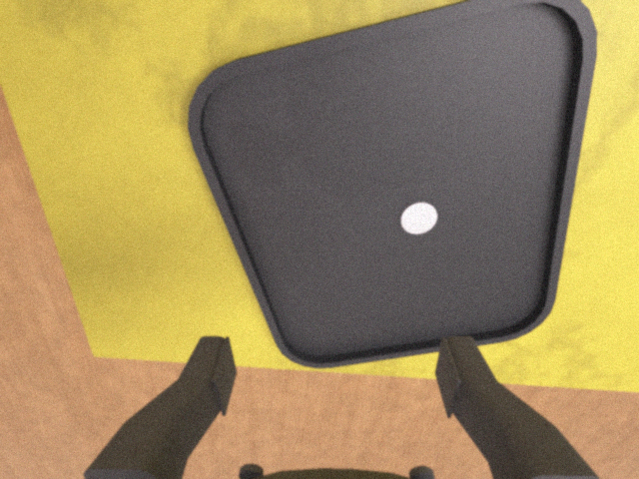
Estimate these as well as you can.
distance from camera to the spot at pixel (222,327) ... 28.8 cm.
farther-by the spot at pixel (318,360) vs the spot at pixel (252,133) ... 9.6 cm.
the coin @ (418,218) ↔ the tray @ (390,144) distance ... 5.1 cm.
the spot at pixel (252,133) to the spot at pixel (155,58) straight line ... 5.9 cm.
depth gap the spot at pixel (577,238) vs the tray @ (390,144) ... 3.8 cm.
